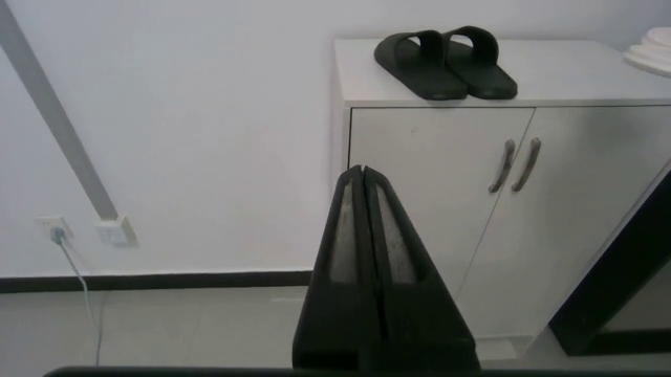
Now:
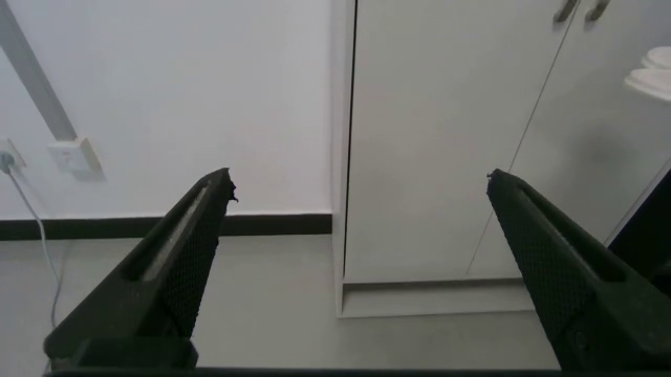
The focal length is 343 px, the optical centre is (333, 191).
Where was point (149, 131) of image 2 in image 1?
[178, 212]
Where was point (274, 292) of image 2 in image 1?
[280, 338]
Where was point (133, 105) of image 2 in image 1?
[166, 194]
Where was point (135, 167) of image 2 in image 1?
[165, 237]
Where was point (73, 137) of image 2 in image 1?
[115, 217]
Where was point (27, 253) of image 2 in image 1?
[71, 303]
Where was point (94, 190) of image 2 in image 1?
[129, 253]
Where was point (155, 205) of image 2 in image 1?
[180, 264]
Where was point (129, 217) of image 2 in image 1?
[157, 272]
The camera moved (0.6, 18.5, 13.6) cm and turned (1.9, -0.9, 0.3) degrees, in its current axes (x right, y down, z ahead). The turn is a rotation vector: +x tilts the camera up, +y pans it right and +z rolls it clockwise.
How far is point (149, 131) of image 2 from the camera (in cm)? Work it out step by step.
Same point in image 1: (178, 212)
Lens distortion: small
Without the rotation = (178, 212) rotated by (-1.9, 0.9, -0.3) degrees = (184, 224)
Disparity in y = 224 - 131 = 93 px
Pixels from centre = 224 - 191 = 33 px
Depth = (focal length × move down - pixels from centre × move ahead) / disparity = (343 × 18.5 - 33 × 13.6) / 93 = (6345.5 - 448.8) / 93 = 5896.7 / 93 = 63.4 cm
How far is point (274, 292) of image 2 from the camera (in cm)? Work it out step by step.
Same point in image 1: (280, 338)
Lens distortion: small
Without the rotation = (280, 338) rotated by (-1.9, 0.9, -0.3) degrees = (286, 352)
Disparity in y = 352 - 292 = 60 px
Pixels from centre = 352 - 191 = 161 px
Depth = (focal length × move down - pixels from centre × move ahead) / disparity = (343 × 18.5 - 161 × 13.6) / 60 = (6345.5 - 2189.6) / 60 = 4155.9 / 60 = 69.3 cm
